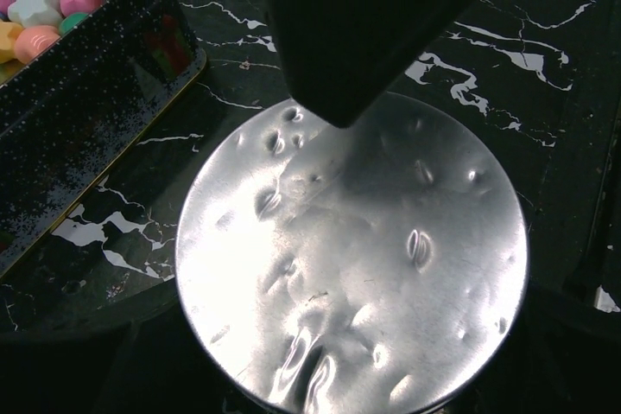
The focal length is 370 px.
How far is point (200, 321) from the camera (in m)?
0.073
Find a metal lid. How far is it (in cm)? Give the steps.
Pixel: (351, 245)
Opposite edges: (176, 254), (526, 254)
Apparent span = 526 - 176 = 350 px
Physical span ≈ 7.6 cm
Distance = focal length × physical span / apparent span = 370 × 7.6 / 350 = 8.0 cm
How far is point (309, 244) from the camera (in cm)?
8.2
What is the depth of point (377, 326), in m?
0.074
